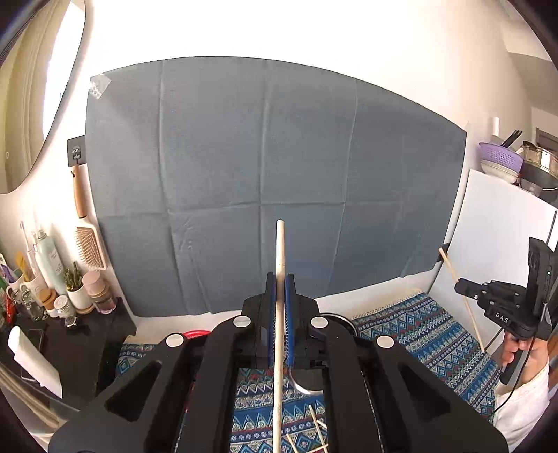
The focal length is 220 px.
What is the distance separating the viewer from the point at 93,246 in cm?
35.5

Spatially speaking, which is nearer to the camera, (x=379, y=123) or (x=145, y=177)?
(x=145, y=177)

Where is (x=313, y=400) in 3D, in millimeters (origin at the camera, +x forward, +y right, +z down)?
(334, 74, 359)

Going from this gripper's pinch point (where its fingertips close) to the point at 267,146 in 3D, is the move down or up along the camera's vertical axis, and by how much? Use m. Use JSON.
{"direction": "up", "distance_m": 0.193}

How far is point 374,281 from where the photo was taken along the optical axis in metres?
0.675

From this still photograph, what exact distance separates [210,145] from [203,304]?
39.6 cm

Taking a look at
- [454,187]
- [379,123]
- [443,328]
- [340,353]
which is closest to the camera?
[340,353]

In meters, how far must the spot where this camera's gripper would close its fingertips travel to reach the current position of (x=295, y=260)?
0.407

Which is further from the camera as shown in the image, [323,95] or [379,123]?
[379,123]

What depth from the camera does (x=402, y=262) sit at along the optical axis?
683 mm

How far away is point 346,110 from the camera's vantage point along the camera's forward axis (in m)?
0.408

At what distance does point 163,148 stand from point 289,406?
0.565 meters

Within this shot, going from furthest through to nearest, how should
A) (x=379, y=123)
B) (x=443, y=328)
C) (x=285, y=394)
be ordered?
(x=443, y=328), (x=379, y=123), (x=285, y=394)

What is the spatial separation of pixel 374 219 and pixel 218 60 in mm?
539

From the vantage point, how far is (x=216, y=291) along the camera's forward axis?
0.513 meters

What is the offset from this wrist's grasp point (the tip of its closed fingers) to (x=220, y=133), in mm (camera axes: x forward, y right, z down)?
(239, -107, -210)

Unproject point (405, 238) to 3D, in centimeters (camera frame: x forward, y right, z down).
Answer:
(63.1, 42.9, 4.0)

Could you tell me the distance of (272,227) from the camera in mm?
476

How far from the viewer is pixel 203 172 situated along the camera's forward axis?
390 millimetres

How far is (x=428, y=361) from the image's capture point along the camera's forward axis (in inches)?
15.11

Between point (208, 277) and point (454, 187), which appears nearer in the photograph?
point (208, 277)

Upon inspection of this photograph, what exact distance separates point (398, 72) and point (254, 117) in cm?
41.6

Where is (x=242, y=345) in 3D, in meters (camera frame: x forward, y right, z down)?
(0.068, -0.013, 0.042)

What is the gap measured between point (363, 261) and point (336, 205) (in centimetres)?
22.4

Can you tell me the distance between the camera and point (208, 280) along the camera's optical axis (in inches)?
19.38

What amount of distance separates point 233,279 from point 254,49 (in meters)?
0.517

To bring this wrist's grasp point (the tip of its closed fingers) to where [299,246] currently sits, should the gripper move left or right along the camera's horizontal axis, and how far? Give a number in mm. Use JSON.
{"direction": "right", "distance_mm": 52}
